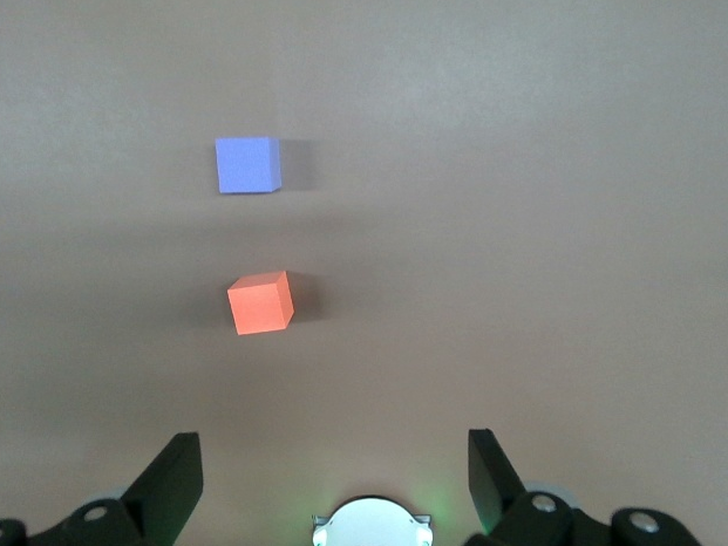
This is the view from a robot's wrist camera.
Which has the lower depth value, the spot at pixel 116,393 or the spot at pixel 638,157? Answer in JSON. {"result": "spot at pixel 638,157"}
Who's closer to the camera, the spot at pixel 672,321 or the spot at pixel 511,471? Answer in JSON. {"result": "spot at pixel 511,471"}
am i right that the spot at pixel 129,408 is further from camera than the spot at pixel 457,230
Answer in JSON. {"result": true}
Calculate the distance from the spot at pixel 129,408 to the spot at pixel 428,340. Measure in metres. Answer in JSON. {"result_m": 0.465}
The spot at pixel 428,340 — depth (metres)? Answer in JSON. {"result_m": 0.642}
